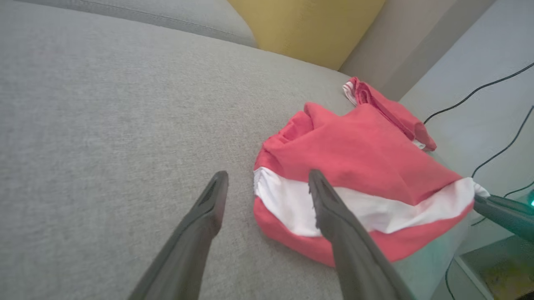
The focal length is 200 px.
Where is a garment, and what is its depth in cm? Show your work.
Pixel: (405, 195)
Edges: (290, 119), (413, 252)
Span in pixels = sqrt((413 - 290)^2 + (252 - 119)^2) = 181 px
Real span ≈ 15.5 cm
Depth = focal length * real span / span in pixels = 200 * 15.5 / 181 = 17.1 cm
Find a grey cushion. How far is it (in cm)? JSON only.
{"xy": [208, 18], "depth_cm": 48.6}
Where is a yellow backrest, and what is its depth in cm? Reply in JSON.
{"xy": [310, 30], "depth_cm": 56.0}
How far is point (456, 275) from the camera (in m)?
0.53
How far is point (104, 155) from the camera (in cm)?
13.0
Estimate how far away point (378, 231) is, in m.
0.17
